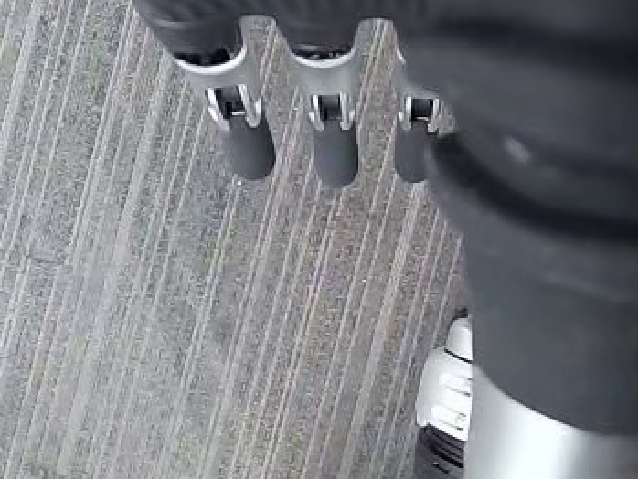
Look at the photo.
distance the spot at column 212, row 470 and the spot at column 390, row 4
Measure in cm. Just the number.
66.1

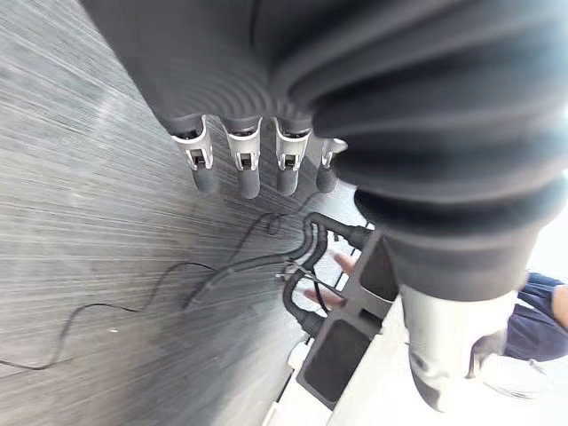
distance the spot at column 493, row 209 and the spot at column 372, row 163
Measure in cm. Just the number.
2.7

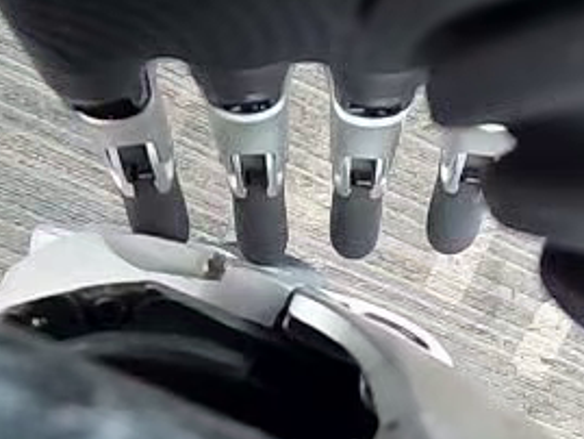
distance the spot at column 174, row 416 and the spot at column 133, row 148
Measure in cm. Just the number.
8.1

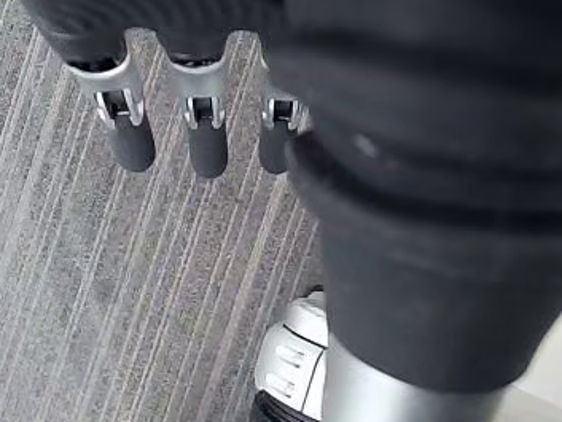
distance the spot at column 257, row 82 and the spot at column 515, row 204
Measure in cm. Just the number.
56.4

